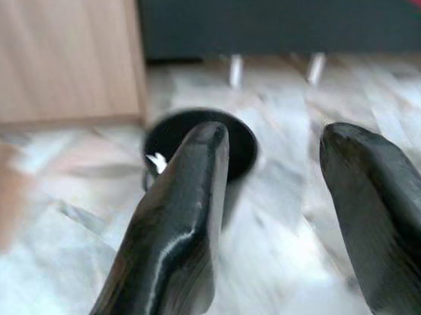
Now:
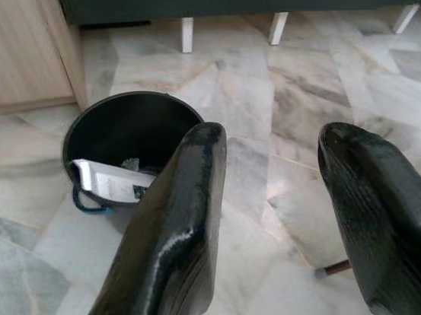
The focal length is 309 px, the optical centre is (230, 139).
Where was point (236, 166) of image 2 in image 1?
[274, 182]
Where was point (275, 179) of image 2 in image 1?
[311, 196]
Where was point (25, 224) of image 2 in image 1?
[95, 214]
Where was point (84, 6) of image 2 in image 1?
[158, 43]
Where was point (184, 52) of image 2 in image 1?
[231, 85]
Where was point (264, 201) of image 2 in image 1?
[300, 214]
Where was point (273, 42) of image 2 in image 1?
[310, 81]
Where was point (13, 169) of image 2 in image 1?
[87, 170]
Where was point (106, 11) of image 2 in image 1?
[175, 47]
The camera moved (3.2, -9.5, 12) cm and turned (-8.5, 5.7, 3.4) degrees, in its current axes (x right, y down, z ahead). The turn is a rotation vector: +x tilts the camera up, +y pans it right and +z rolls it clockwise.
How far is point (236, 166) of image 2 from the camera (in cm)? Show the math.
Same point in image 1: (274, 182)
Lens distortion: small
Without the rotation = (274, 182) rotated by (8.5, -5.7, -3.4) degrees = (244, 134)
Parallax in y = 134 − 166 = -32 px
Pixels from centre = 134 − 139 = -5 px
Depth = (focal length × move down − pixels from centre × move ahead) / parallax = (309 × (-9.5) − (-5) × 12) / (-32) = (-2935.5 − (-60)) / (-32) = -2875.5 / (-32) = 89.9 cm
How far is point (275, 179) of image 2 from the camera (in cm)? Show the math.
Same point in image 1: (311, 196)
Lens distortion: small
Without the rotation = (311, 196) rotated by (8.5, -5.7, -3.4) degrees = (280, 145)
Parallax in y = 145 − 179 = -34 px
Pixels from centre = 145 − 139 = 6 px
Depth = (focal length × move down − pixels from centre × move ahead) / parallax = (309 × (-9.5) − 6 × 12) / (-34) = (-2935.5 − 72) / (-34) = -3007.5 / (-34) = 88.5 cm
